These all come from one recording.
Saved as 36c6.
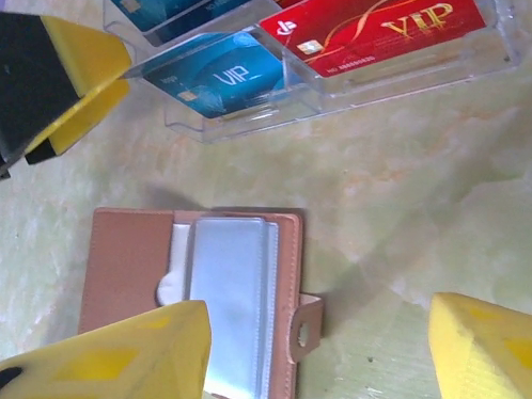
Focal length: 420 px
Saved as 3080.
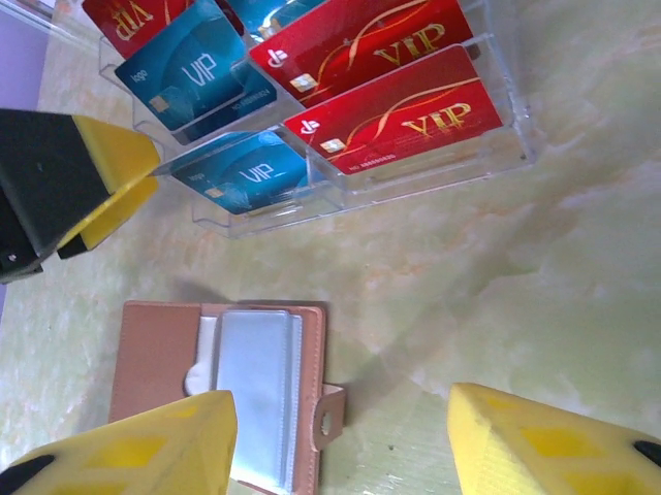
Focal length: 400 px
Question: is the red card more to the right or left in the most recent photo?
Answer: right

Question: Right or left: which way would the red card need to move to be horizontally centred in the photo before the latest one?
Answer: left

